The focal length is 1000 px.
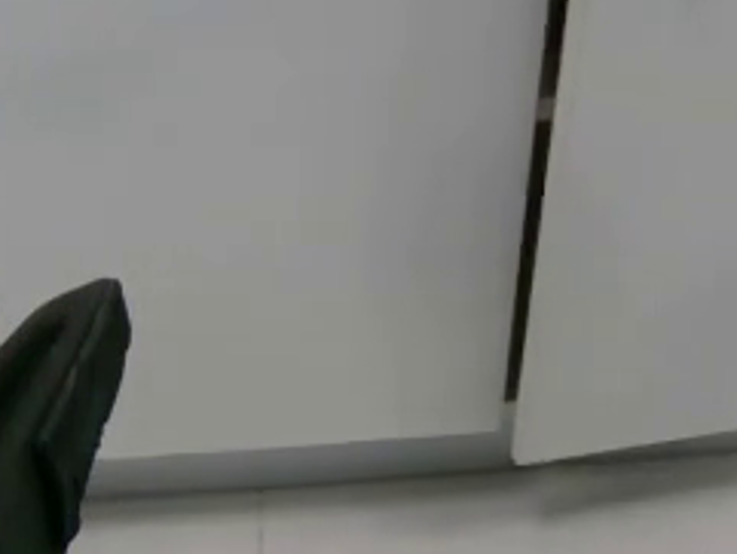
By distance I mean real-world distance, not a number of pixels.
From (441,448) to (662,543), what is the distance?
21.6 cm

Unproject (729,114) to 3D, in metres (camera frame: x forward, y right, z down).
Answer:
(0.677, 0.245, -0.109)

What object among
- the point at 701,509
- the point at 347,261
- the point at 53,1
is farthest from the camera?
the point at 701,509

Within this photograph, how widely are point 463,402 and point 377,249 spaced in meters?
0.169

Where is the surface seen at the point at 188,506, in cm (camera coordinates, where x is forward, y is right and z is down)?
(90.6, -16.0, 20.7)

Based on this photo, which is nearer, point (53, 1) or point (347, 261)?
point (53, 1)

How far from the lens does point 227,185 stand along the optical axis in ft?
2.251

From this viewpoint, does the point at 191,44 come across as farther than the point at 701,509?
No

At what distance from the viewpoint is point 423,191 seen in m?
0.701

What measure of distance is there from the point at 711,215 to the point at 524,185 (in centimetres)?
14.2

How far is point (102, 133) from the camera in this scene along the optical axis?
66.0 centimetres

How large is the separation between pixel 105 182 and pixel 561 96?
0.301 meters

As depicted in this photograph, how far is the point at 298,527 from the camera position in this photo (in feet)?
2.919

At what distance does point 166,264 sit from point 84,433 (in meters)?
0.614

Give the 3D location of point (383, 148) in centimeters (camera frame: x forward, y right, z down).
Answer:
(68.0, 1.2, -8.4)

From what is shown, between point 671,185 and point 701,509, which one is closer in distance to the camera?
point 671,185

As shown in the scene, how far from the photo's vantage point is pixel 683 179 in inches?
27.73

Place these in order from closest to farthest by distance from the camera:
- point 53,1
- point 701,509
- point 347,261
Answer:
point 53,1
point 347,261
point 701,509

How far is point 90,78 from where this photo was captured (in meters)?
0.638

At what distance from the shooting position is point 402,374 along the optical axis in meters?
0.798

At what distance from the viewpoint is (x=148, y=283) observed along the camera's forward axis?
2.378ft

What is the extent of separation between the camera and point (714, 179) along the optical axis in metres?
0.706

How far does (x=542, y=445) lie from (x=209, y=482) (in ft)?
0.991
